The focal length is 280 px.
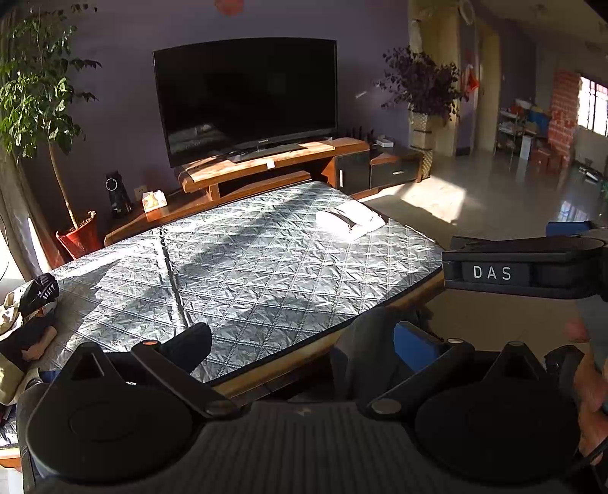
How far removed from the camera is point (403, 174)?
2005 millimetres

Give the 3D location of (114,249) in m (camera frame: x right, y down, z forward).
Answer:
(-0.600, -0.025, 0.758)

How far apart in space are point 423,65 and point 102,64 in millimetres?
2173

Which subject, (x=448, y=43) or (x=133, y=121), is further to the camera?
(x=448, y=43)

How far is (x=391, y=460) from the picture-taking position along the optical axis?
42 mm

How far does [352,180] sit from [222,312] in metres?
1.457

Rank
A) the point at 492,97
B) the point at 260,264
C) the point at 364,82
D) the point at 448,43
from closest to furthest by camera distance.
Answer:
the point at 260,264 < the point at 364,82 < the point at 448,43 < the point at 492,97

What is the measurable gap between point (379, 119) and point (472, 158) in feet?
5.433

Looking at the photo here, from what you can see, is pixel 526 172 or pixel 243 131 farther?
pixel 526 172

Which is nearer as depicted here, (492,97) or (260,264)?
(260,264)

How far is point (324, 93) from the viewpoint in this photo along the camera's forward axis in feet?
4.976

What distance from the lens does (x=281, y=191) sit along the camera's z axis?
3.351 feet

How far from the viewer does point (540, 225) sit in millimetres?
1578

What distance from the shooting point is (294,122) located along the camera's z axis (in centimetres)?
153.5

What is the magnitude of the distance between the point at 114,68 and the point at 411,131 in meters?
2.228

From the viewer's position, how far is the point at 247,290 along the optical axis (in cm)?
58.7

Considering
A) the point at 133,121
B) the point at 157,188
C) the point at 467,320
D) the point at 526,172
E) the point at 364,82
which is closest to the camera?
the point at 467,320

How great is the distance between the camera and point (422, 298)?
0.572 meters

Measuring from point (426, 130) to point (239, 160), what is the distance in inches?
60.48

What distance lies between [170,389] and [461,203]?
2.193 meters

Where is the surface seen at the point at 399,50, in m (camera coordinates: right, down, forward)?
(0.769, -1.655, 1.712)

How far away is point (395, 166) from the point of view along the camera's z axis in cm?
191.9

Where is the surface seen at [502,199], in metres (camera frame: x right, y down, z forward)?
(1.693, -0.495, 1.925)
